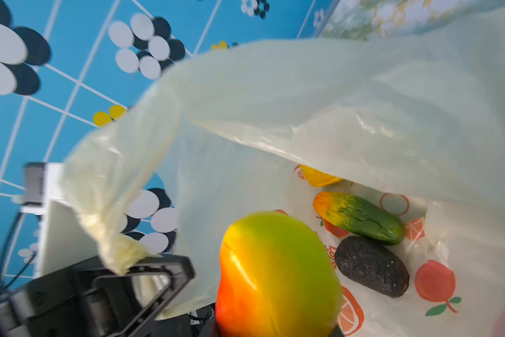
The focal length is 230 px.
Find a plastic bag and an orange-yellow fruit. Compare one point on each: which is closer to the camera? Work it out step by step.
Plastic bag: pixel (375, 124), depth ≈ 10.6 cm
Orange-yellow fruit: pixel (278, 306), depth ≈ 7.2 cm
Compare the depths: 7.2 < 10.6
Closer to the camera: orange-yellow fruit
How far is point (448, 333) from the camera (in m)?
0.207
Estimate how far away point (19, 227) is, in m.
0.452
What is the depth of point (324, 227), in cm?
34.7
